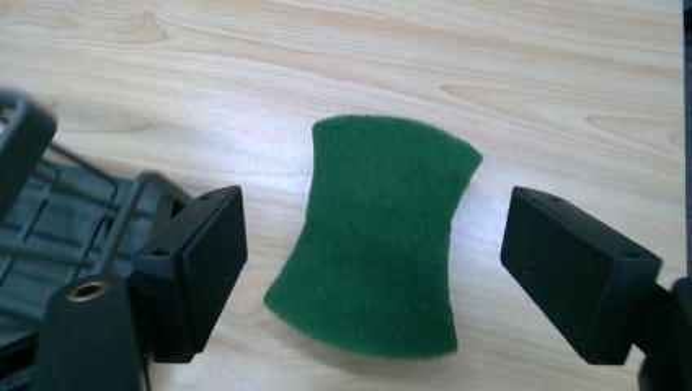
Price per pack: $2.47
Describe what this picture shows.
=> A green scouring pad with curved-in sides lies on a light wood-grain table between two black gripper fingers, with part of a dark grey rack or basket at the left.
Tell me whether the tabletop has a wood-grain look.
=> Yes, the tabletop has a light wood-grain look.
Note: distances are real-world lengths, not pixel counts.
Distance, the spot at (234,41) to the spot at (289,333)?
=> 0.173 meters
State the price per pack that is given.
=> $2.47 per pack
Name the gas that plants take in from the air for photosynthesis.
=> Carbon dioxide
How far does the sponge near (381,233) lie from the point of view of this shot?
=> 0.143 meters
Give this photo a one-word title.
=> Scrubber
